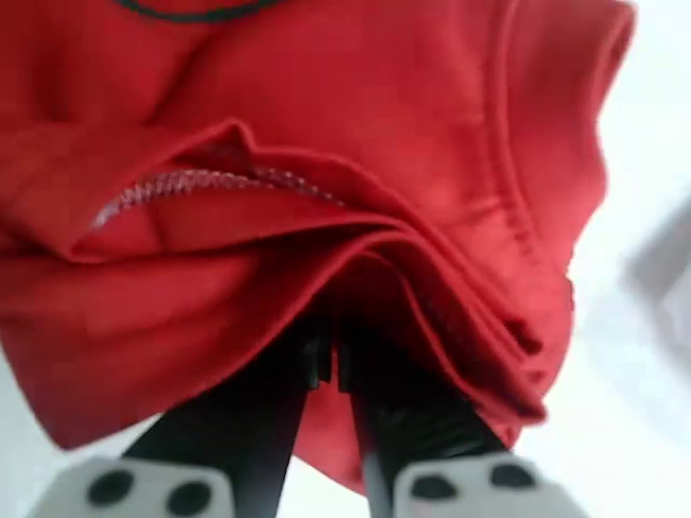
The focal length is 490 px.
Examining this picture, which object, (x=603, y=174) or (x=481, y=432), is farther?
(x=603, y=174)

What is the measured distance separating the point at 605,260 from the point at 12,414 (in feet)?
0.533

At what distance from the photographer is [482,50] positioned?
0.120m

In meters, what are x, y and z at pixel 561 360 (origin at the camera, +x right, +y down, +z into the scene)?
(0.057, 0.028, 0.135)

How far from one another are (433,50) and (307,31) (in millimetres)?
31

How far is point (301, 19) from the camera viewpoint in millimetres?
114

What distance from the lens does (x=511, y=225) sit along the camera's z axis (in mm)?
125

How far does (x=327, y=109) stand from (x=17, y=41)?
0.071 metres

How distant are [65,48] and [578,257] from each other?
0.448 feet

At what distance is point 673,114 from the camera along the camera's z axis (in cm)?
12.7

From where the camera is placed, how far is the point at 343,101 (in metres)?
0.119

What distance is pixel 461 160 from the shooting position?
124mm

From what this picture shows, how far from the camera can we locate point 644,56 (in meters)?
0.123

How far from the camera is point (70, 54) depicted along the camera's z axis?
11.0cm

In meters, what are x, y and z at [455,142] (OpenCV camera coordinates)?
(0.025, -0.030, 0.124)

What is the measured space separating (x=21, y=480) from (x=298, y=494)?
75mm

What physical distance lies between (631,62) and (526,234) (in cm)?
5.0

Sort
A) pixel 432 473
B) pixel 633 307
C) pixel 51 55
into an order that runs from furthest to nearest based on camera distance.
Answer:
pixel 633 307 → pixel 51 55 → pixel 432 473

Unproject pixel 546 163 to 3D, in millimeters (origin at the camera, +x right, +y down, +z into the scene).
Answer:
(48, -24, 124)

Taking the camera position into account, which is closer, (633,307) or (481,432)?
(481,432)

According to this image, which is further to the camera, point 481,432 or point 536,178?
point 536,178

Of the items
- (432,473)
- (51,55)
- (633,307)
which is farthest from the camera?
(633,307)

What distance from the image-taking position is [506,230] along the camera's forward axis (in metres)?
0.125
